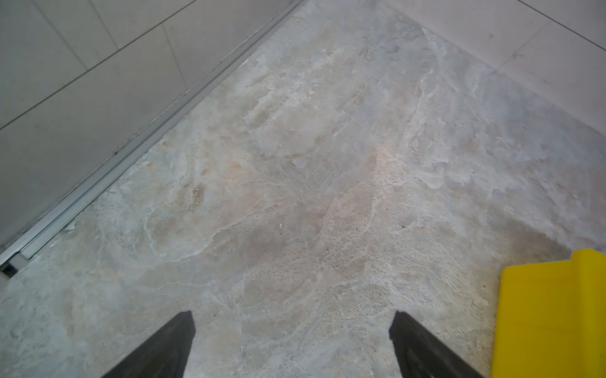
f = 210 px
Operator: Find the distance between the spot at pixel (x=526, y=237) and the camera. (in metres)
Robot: 0.270 m
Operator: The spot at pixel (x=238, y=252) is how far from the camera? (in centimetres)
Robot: 20.9 cm
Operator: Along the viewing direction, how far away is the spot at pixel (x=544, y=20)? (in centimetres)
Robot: 33.0 cm
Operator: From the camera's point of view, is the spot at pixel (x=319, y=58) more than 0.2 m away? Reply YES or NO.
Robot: YES
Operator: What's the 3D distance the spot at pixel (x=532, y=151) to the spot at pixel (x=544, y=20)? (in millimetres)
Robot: 192 mm
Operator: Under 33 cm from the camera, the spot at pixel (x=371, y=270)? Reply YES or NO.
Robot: YES
